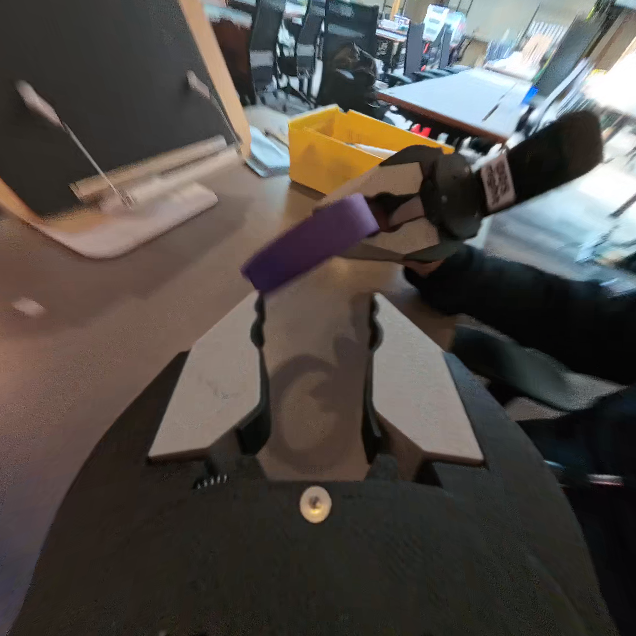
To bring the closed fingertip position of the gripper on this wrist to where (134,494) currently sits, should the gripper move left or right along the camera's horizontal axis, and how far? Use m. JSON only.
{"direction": "left", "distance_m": 0.037}

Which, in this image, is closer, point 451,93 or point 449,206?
point 449,206

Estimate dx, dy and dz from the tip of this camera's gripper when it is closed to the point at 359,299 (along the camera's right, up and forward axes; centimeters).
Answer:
(5.7, 1.1, 21.4)

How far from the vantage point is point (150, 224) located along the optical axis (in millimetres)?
380

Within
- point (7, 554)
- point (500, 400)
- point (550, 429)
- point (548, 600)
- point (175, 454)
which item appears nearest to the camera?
point (548, 600)

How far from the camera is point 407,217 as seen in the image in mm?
239

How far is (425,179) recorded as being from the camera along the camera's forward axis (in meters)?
0.225

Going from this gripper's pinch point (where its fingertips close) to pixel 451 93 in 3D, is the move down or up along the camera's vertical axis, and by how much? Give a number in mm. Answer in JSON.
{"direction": "up", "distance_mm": 1571}

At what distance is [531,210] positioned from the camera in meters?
2.756

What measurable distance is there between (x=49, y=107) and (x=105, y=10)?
12.7 centimetres

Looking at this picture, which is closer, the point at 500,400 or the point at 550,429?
the point at 550,429

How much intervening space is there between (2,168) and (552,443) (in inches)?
22.30

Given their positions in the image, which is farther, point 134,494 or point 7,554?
point 7,554

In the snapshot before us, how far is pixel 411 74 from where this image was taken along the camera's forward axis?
8.587 ft

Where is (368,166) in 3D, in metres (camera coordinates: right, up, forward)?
(0.085, 0.256, 0.452)

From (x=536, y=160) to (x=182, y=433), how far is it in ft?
0.855

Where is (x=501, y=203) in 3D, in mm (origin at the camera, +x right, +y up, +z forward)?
(152, 96, 222)

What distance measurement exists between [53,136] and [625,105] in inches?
254.71

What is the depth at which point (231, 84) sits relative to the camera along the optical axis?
0.394 meters

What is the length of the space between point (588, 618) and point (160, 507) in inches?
2.90

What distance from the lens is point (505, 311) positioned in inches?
13.93

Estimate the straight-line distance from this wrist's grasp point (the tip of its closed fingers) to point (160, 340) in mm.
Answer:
204

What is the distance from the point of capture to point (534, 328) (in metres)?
0.355

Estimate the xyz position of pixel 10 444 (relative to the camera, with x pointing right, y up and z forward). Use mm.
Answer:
(-226, -93, 196)

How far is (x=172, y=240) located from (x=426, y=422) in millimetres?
403

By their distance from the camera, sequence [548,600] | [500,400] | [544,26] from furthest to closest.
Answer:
[544,26] → [500,400] → [548,600]

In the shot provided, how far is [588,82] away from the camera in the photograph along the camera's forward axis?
415.6cm
